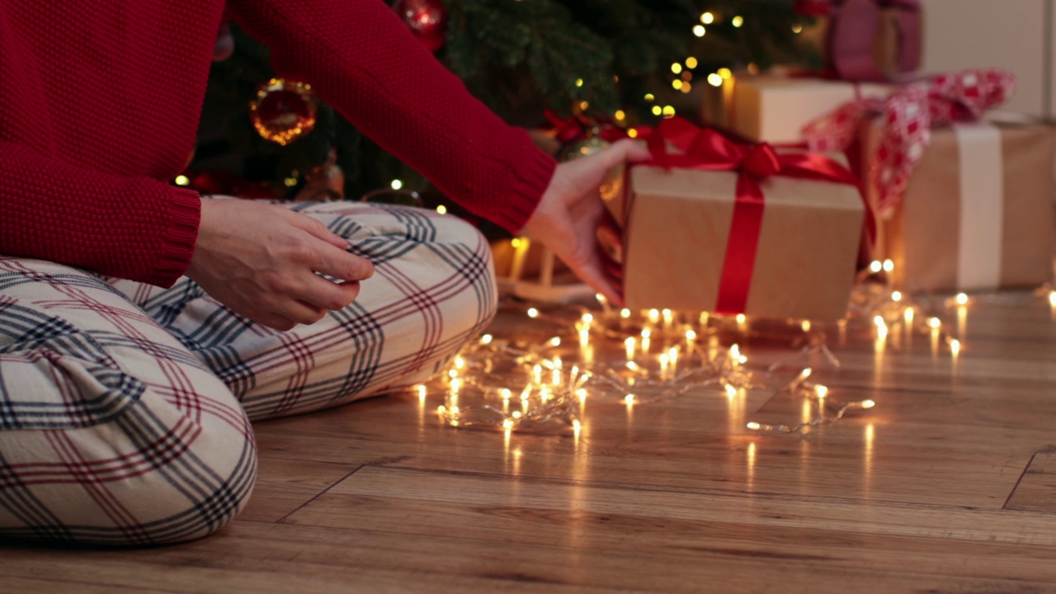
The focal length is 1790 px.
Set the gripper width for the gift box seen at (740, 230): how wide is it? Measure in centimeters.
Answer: Just about 22.2 cm.
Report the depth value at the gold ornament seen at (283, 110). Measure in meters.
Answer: It's roughly 1.857 m from the lens.
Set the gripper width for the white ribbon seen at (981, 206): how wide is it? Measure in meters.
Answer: Close to 0.046 m.
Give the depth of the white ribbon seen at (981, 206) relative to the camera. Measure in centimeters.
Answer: It's 204.6 cm away.
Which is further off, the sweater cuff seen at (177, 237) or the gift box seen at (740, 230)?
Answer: That would be the gift box.
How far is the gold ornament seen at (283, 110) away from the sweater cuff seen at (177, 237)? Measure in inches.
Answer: Best guess: 21.0 in.
